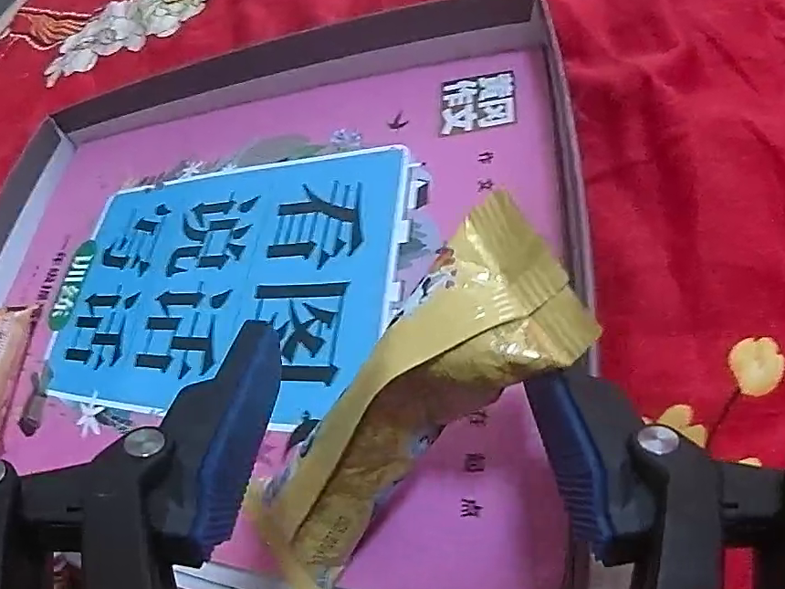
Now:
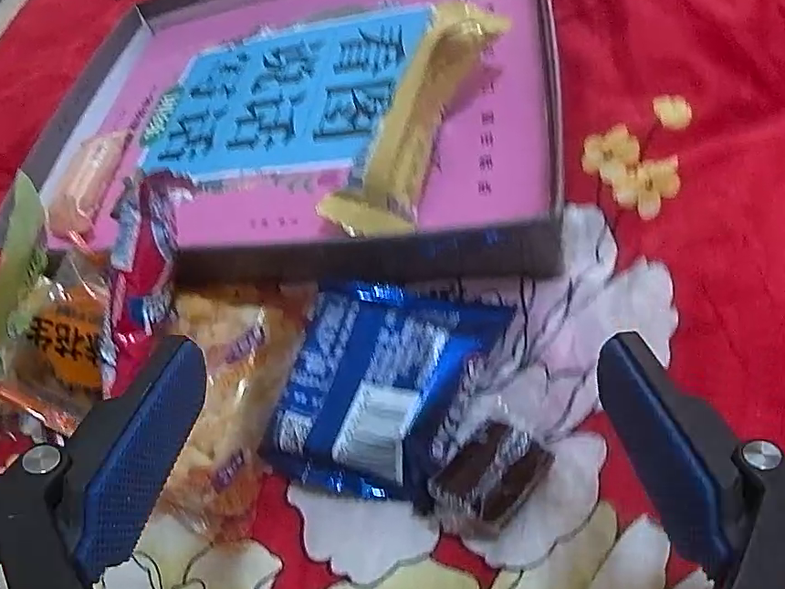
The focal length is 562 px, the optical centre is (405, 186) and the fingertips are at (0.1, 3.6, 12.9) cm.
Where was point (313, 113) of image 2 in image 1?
[238, 329]
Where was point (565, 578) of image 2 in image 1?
out of view
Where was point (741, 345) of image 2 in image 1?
out of view
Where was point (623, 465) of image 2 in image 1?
out of view
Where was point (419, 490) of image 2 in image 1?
out of view
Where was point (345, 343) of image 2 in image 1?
out of view
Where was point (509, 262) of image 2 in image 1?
out of view
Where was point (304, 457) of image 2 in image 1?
out of view
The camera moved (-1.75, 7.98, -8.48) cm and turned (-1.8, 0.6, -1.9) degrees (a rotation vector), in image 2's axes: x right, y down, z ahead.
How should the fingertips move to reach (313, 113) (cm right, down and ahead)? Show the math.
Match in image 1: (238, 329)
Lens distortion: small
Corrected for the turn = (238, 329) rotated by (1.8, -0.6, 1.9) degrees = (228, 305)
Shift in y = 305 - 113 = 192 px
Pixels from centre = 305 - 186 = 119 px
Depth = (focal length · move down - pixels from centre · move ahead) / shift = (562 · 7.98 - 119 · (-8.48)) / 192 = (4484.76 - (-1009.12)) / 192 = 5493.88 / 192 = 28.6 cm
Right of the camera = (x - centre x) · depth / focal length = (313 - 405) · 28.6 / 562 = -4.7 cm
Down from the camera = (y - centre y) · depth / focal length = (113 - 186) · 28.6 / 562 = -3.7 cm
Offset = (right, down, depth) - fingertips = (-4.7, -3.7, 28.6) - (0.1, 3.6, 12.9) = (-4.8, -7.3, 15.7) cm
Between the fingers? no
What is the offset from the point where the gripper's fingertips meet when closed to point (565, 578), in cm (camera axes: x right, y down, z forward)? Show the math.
Match in image 1: out of view, so can't triangulate
Estimated depth ≈ 11.9 cm
Right of the camera ≈ 4.3 cm
Down from the camera ≈ 10.5 cm
Offset = (right, down, depth) - fingertips = (4.3, 10.5, 11.9) - (0.1, 3.6, 12.9) = (4.2, 6.9, -1.0) cm
Between the fingers? no
